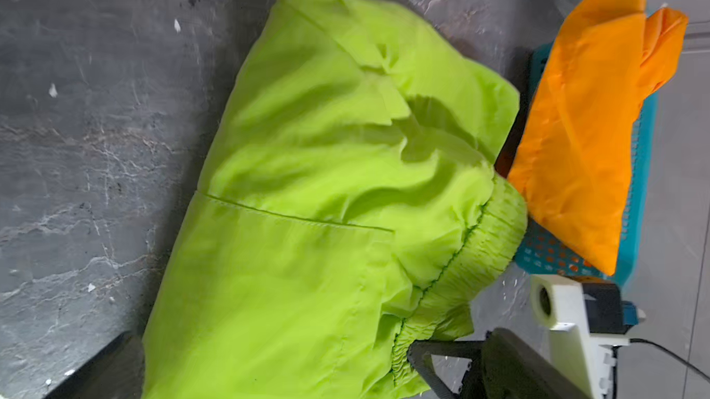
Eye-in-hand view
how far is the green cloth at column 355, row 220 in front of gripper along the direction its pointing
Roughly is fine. About 102 millimetres.
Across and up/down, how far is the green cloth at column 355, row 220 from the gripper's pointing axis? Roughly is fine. 25 millimetres to the right / 32 millimetres down.
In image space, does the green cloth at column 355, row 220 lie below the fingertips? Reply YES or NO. NO.
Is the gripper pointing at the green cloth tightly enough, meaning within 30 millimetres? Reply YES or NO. NO.
